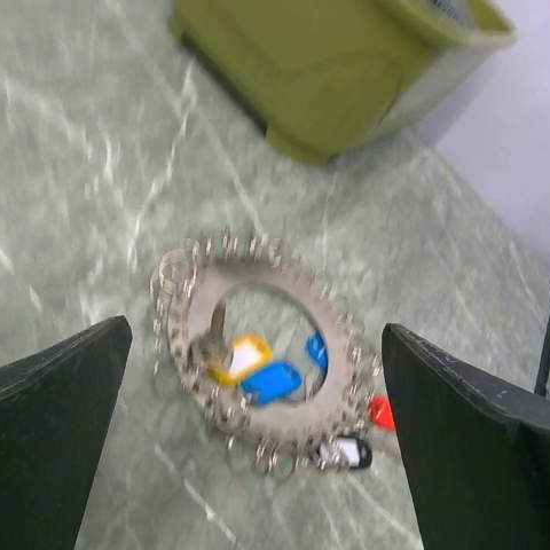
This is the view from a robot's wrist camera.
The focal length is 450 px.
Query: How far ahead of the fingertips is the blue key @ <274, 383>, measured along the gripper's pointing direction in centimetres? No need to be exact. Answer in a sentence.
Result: To be level with the blue key @ <274, 383>, the gripper must still advance 4 centimeters.
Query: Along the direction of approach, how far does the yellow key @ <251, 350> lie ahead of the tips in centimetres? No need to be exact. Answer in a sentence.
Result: Ignoring sideways offset, the yellow key @ <251, 350> is ahead of the fingertips along the gripper's axis by 6 centimeters.
